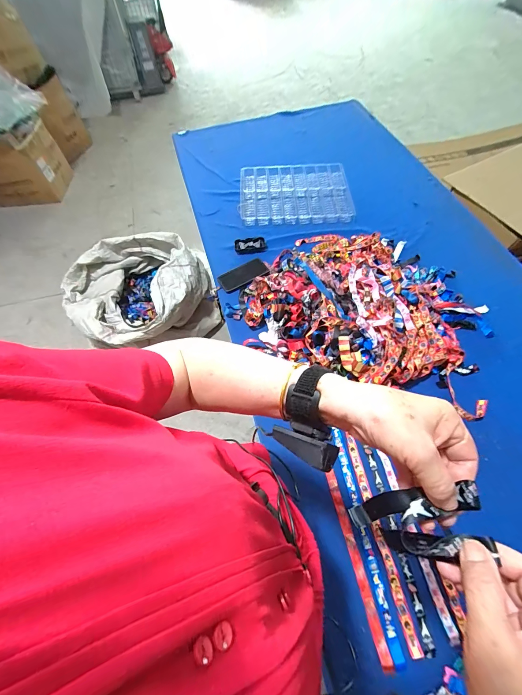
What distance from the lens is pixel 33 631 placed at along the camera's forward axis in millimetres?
125

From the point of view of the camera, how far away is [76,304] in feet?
5.003

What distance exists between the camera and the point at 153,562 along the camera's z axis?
163 mm

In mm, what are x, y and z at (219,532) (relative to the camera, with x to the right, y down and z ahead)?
(-27, 119, 191)

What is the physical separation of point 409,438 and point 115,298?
1611 mm

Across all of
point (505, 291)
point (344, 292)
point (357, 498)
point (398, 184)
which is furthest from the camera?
point (398, 184)

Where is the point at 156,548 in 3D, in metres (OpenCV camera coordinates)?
(-0.059, 0.113, 0.166)

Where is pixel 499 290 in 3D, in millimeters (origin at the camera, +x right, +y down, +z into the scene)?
(830, -197, 1033)

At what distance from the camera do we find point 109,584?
0.148 metres

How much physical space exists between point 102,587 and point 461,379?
90.0 centimetres

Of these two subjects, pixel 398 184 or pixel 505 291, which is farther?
pixel 398 184

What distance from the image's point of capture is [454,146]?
204.5 cm

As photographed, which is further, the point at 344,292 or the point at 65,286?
the point at 65,286

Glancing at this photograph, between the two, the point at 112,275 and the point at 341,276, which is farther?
the point at 112,275

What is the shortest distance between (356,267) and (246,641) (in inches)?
36.95

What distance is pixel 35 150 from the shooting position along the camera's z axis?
204.0cm

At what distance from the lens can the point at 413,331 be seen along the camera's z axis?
0.808 m

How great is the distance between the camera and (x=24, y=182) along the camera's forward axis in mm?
2029

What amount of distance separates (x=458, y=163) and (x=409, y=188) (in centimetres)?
105.9

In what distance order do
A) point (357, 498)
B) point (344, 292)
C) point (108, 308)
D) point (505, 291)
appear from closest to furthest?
point (357, 498) → point (344, 292) → point (505, 291) → point (108, 308)

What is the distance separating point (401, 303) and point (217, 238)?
0.656 m

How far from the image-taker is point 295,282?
88.6 centimetres

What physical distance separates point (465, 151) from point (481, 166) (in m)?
0.378
